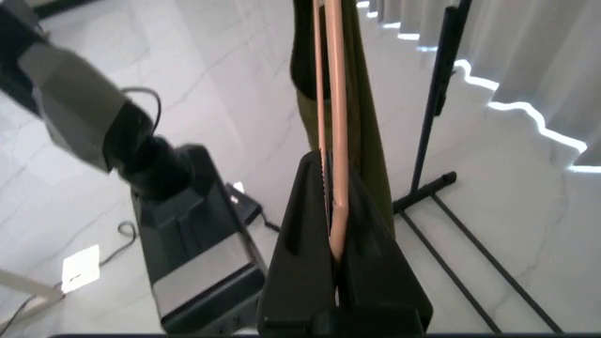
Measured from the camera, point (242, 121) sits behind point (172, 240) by 113.1 centimeters.
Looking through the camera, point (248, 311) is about 39.8 centimeters away.
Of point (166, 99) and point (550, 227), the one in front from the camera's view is point (550, 227).
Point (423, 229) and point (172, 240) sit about 93.4 centimeters from each other.
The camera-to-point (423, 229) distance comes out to 111.0 centimeters.
